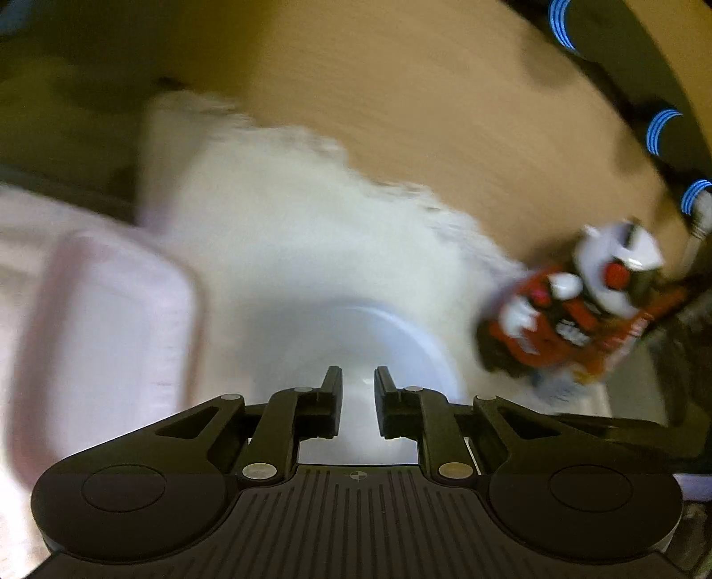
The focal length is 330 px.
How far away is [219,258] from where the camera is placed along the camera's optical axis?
244 millimetres

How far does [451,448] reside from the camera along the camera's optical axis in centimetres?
6.7

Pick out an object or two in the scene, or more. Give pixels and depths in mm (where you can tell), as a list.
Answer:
- bowl (365, 338)
- pale pink rectangular plate (106, 348): 179 mm

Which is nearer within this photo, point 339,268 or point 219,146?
point 219,146

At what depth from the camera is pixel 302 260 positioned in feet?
0.892

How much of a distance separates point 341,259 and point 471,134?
0.164m

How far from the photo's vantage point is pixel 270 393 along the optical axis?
0.820 ft

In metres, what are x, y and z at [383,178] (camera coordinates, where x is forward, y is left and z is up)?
(0.306, -0.025, 0.108)

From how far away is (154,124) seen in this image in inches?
7.77

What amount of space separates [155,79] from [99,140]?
92 millimetres

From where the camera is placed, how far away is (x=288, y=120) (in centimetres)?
25.6

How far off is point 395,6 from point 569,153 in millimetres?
214

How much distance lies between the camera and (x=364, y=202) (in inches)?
11.50

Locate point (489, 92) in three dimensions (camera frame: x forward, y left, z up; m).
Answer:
(0.228, -0.111, 0.167)

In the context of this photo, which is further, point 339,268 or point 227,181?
point 339,268

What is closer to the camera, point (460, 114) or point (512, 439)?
point (512, 439)

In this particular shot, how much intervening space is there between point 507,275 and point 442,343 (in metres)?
0.118

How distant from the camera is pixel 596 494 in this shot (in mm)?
42
